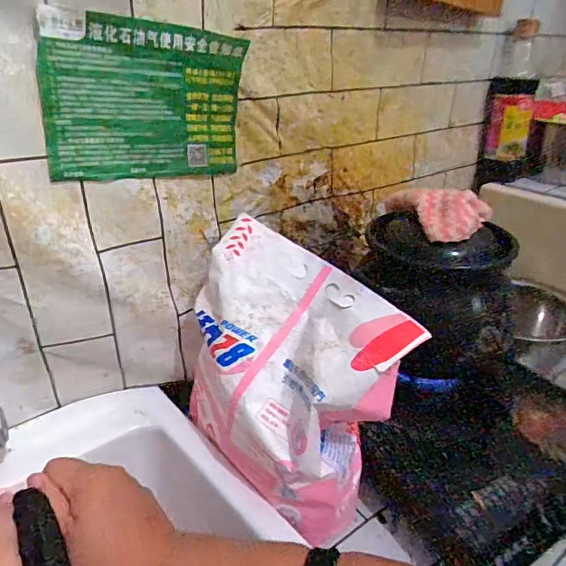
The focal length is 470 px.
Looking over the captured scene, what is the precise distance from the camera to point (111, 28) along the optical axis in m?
0.425

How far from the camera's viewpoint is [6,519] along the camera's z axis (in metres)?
0.302

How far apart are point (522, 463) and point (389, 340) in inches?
8.90

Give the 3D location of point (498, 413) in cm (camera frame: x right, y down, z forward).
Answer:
(23.0, 13.9, 49.6)

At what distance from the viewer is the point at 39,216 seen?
430 millimetres

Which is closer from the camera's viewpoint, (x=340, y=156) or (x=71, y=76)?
(x=71, y=76)

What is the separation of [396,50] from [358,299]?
0.418 m

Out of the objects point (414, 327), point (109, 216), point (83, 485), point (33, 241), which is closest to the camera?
point (83, 485)

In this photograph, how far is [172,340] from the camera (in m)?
0.564

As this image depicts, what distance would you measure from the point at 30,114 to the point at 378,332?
35.6cm

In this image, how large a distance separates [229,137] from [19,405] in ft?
1.261

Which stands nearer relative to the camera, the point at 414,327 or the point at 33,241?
the point at 414,327

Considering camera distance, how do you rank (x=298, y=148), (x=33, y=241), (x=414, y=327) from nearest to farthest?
(x=414, y=327), (x=33, y=241), (x=298, y=148)

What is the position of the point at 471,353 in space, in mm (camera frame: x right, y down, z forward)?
(211, 79, 523)

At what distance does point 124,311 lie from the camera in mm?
509

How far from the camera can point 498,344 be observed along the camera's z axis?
0.503 meters

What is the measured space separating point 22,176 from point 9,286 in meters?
0.110

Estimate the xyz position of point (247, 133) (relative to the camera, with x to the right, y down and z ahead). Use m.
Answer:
(-0.043, -0.177, 0.553)

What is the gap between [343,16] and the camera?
1.966 feet

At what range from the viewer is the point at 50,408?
54.4 centimetres

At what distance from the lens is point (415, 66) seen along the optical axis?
709 mm

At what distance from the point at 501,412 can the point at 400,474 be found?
127mm
